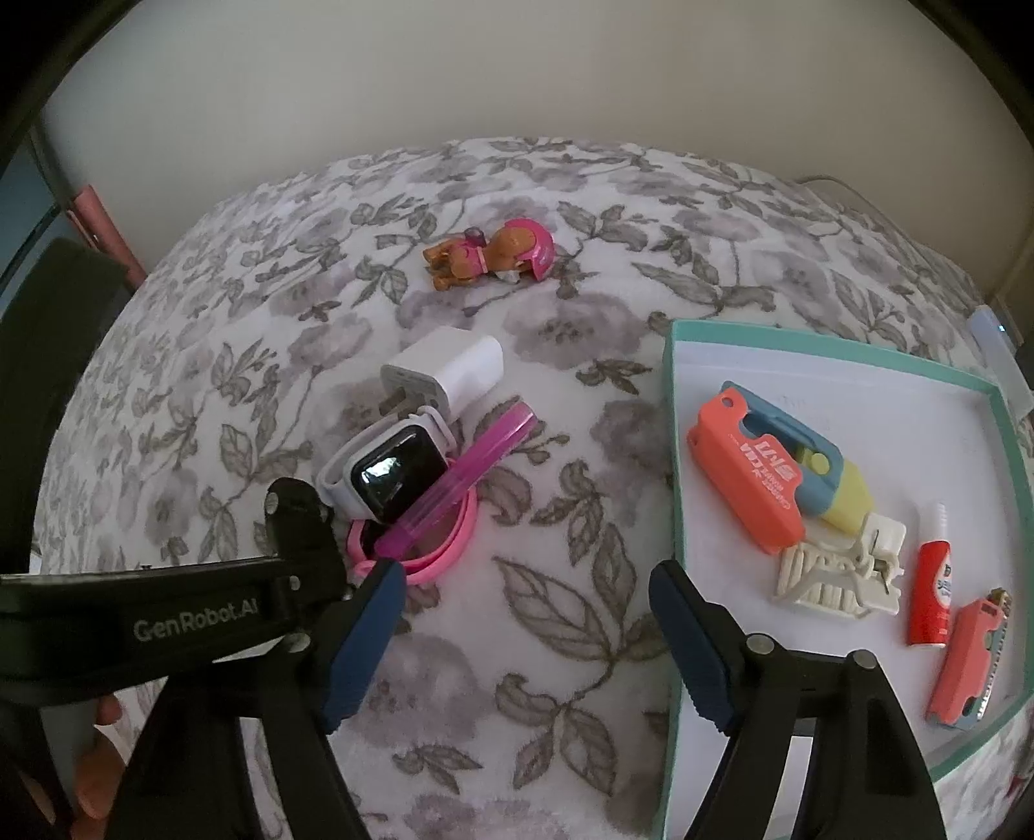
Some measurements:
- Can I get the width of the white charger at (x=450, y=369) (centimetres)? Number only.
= 5
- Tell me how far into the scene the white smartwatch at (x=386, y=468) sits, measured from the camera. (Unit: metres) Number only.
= 0.15
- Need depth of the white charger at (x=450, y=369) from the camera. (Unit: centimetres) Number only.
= 16
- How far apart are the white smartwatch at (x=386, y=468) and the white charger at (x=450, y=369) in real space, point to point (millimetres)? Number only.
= 49
